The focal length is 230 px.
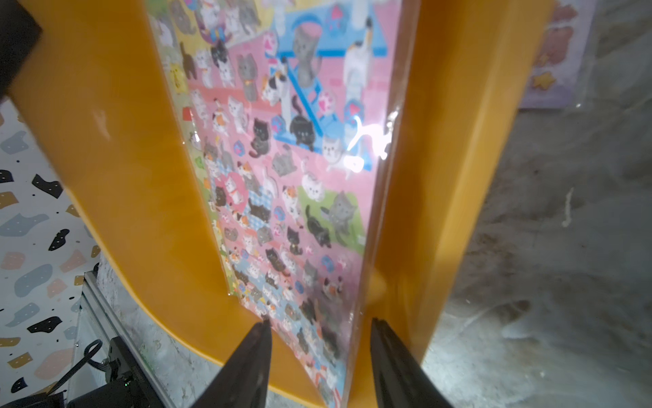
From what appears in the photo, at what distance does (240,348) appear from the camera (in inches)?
3.06

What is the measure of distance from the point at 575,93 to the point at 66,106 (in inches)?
9.32

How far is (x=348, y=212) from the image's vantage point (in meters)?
0.073

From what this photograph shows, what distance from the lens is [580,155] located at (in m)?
0.110

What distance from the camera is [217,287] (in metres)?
0.168

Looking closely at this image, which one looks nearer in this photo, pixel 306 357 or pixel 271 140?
pixel 271 140

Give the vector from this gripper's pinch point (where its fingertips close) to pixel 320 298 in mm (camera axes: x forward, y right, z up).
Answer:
(4, -1, 12)

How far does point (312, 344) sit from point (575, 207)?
14.3cm

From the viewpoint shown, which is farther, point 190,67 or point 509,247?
point 509,247

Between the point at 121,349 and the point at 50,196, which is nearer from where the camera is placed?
the point at 121,349

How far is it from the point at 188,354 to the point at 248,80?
0.315 m

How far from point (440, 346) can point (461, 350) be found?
0.43 inches

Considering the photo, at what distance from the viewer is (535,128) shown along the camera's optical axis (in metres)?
0.119

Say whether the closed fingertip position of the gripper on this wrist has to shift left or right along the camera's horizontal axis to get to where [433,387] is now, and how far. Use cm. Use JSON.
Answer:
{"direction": "right", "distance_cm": 3.0}

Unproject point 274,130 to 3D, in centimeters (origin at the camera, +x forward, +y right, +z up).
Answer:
(8.3, -1.7, 2.4)

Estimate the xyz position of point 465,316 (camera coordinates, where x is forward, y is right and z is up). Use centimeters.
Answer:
(13.0, 8.3, -6.1)

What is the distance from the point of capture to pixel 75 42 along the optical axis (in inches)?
3.77

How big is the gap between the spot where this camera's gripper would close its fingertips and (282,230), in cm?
4.4

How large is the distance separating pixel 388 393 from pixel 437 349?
0.269 ft

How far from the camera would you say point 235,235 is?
133 mm

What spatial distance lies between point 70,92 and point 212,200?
0.072 meters

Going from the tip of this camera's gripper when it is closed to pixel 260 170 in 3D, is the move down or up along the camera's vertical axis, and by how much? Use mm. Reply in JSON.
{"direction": "up", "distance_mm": 63}

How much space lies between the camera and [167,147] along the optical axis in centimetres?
13.2

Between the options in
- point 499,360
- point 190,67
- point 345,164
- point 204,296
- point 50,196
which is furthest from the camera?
point 50,196

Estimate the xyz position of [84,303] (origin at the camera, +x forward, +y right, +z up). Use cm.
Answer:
(49.1, -50.9, -20.1)

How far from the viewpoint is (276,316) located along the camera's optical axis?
0.135 meters

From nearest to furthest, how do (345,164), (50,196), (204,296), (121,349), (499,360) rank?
(345,164) → (499,360) → (204,296) → (121,349) → (50,196)
